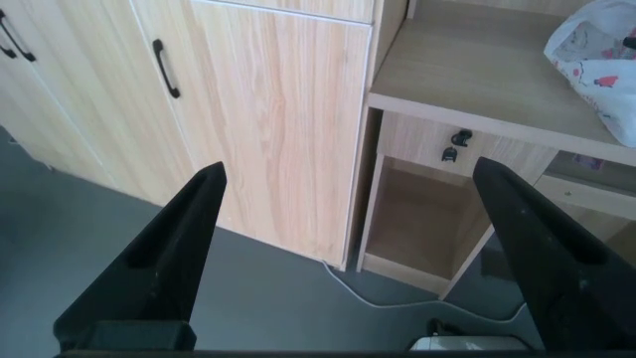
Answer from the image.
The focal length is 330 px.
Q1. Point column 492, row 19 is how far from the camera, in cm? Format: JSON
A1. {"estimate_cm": 74}

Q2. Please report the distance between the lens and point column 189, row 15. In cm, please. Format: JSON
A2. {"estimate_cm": 57}

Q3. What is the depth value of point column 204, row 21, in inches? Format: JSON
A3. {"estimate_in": 22}

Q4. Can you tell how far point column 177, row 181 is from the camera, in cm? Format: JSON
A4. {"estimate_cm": 103}

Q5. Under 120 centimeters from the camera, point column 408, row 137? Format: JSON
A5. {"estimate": true}

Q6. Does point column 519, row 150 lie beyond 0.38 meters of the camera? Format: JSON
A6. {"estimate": true}

